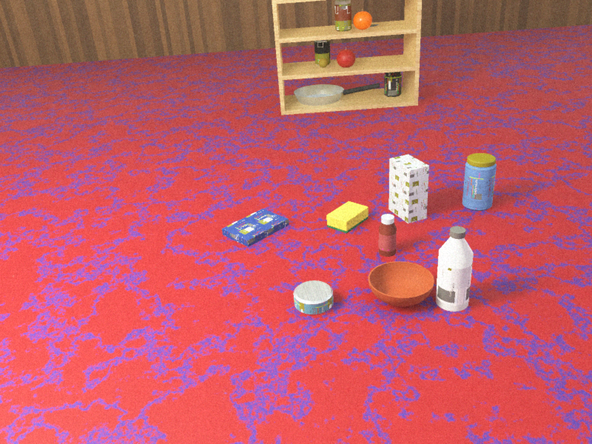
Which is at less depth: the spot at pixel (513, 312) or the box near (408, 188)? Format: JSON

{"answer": "spot at pixel (513, 312)"}

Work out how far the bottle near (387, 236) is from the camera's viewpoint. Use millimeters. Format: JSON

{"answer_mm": 1290}

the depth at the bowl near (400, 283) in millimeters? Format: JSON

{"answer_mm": 1201}

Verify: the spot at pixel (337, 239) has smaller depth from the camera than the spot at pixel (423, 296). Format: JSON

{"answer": false}

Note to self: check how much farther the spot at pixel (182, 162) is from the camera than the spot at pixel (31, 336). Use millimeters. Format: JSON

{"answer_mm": 859}

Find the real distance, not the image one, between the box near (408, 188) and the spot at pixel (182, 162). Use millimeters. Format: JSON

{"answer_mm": 936}

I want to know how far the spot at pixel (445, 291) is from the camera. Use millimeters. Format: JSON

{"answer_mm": 1098}

